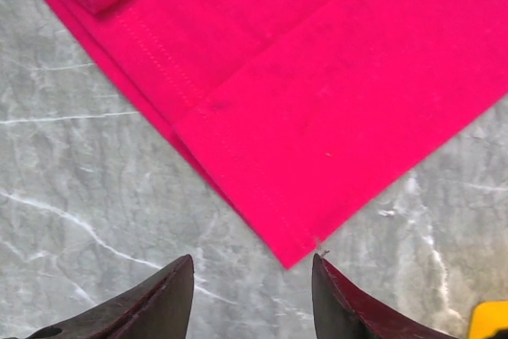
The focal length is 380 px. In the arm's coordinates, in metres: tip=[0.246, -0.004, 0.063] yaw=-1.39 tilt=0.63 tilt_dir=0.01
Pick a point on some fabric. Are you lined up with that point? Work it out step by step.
Fabric: pixel (301, 99)
Spot straight below the gripper: (242, 227)
Gap right in the picture ≈ 0.030 m
Gap up in the picture ≈ 0.066 m
Picture right, in the arm's axes = (cos(yaw), sin(yaw)) = (cos(-1.39), sin(-1.39)) = (0.180, -0.984)
Picture up, in the arm's axes = (-sin(yaw), cos(yaw)) = (0.984, 0.180)
Move = gap right · picture right + gap up · picture up = 0.030 · (0.180, -0.984) + 0.066 · (0.984, 0.180) = (0.070, -0.018) m
Goal = tip + move = (0.246, -0.004) + (0.070, -0.018) = (0.316, -0.022) m
Distance to move = √(0.070² + (-0.018)²) = 0.072 m
Lined up (within 0.02 m)? 0.072 ≥ 0.02, so no
